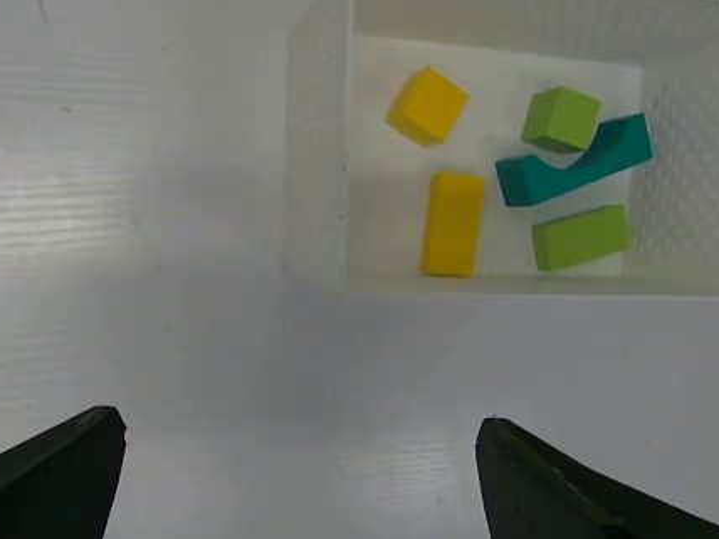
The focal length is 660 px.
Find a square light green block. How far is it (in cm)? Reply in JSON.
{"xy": [563, 115], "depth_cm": 32.5}
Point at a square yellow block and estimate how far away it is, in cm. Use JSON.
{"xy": [429, 106], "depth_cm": 30.9}
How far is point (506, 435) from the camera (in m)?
0.127
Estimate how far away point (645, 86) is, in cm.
36.0
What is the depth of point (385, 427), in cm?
36.2
